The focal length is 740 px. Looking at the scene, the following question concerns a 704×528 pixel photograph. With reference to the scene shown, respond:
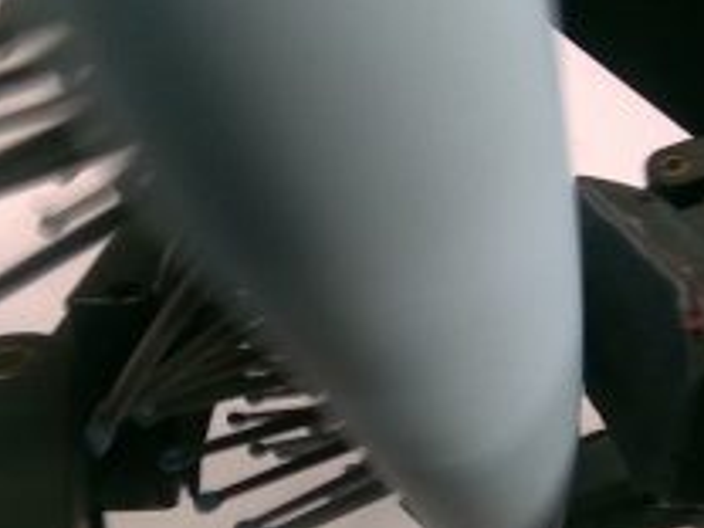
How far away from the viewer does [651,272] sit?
0.292 ft

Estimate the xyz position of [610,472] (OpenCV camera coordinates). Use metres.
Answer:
(0.040, 0.032, 0.112)

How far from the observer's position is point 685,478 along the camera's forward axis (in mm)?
86

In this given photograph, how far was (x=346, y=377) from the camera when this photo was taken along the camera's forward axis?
2.94 inches

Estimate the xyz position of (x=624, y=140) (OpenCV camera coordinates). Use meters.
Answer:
(0.152, -0.069, 0.410)

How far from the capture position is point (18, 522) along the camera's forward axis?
0.054 meters

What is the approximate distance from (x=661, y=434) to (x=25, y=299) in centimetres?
16.8

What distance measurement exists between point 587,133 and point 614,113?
0.137 ft

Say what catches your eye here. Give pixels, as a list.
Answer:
- bristles (198, 384)

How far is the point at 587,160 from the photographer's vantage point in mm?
380

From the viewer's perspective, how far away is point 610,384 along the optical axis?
0.099 metres

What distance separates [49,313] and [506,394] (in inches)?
5.91

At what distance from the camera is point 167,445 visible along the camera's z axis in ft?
0.268

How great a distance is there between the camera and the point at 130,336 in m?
0.080
